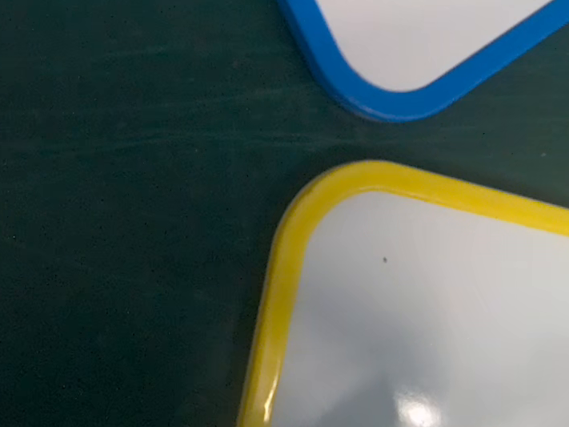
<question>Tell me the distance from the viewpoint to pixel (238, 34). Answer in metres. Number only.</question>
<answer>0.097</answer>
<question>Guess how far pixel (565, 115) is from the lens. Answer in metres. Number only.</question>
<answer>0.122</answer>
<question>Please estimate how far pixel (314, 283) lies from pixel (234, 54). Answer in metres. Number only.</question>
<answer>0.044</answer>
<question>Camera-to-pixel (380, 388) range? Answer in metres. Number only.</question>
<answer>0.116</answer>
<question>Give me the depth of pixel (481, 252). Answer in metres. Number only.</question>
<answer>0.119</answer>
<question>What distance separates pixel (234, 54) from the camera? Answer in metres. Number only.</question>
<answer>0.098</answer>
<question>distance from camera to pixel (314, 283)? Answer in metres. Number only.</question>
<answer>0.108</answer>
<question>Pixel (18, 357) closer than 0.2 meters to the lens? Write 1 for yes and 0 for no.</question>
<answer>1</answer>
